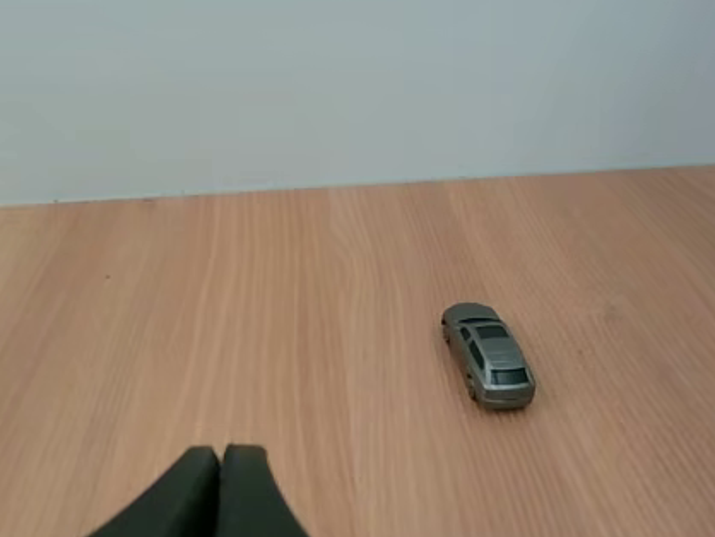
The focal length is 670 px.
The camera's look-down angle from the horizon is 34°.
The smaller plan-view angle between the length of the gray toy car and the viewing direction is 14°.
